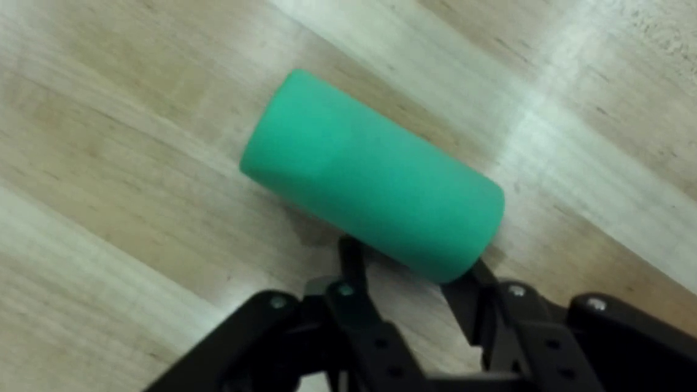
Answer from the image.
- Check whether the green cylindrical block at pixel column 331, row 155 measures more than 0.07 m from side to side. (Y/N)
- N
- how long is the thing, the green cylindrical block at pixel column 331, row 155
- 7.5 cm
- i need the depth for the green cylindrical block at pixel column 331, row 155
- 12.6 cm
